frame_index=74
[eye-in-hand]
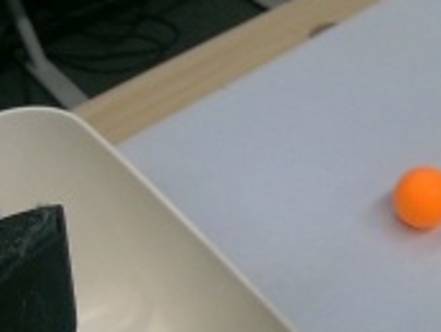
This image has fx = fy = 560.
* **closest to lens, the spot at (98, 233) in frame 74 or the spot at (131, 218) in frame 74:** the spot at (131, 218) in frame 74
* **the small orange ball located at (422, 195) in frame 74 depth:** 34.0 centimeters
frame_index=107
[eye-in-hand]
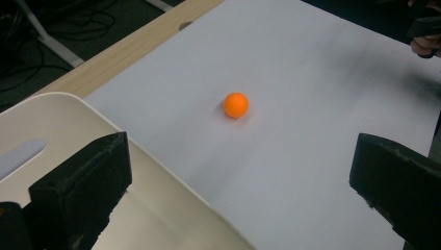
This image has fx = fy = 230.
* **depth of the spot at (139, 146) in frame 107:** 18.1 centimeters
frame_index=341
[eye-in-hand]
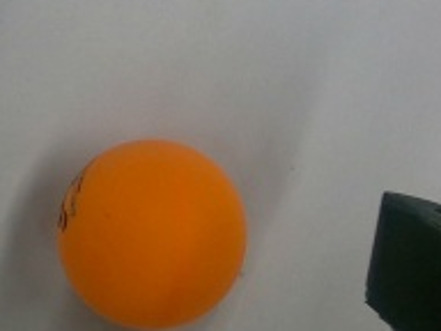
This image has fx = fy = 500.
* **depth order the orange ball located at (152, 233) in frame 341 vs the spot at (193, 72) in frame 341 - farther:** the spot at (193, 72) in frame 341
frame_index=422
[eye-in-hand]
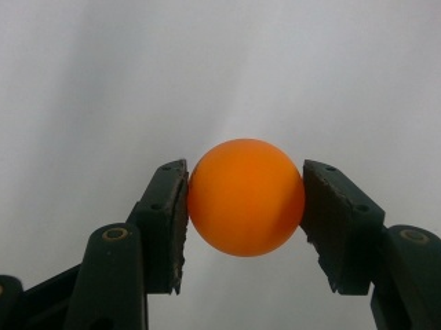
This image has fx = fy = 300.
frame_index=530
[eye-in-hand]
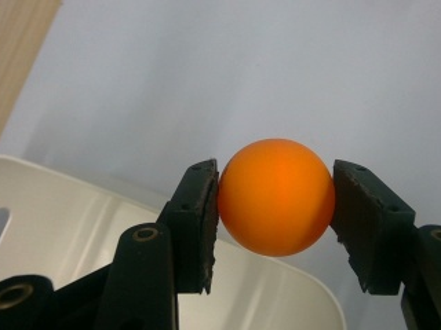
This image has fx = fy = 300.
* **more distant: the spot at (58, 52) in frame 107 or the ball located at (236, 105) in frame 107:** the spot at (58, 52) in frame 107
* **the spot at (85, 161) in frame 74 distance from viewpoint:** 26.3 centimeters
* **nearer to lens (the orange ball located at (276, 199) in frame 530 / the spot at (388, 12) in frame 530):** the orange ball located at (276, 199) in frame 530
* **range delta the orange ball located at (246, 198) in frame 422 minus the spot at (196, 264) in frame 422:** -12.6 centimeters
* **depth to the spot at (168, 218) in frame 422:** 6.9 centimeters
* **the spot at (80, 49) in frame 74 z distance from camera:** 188.5 centimeters
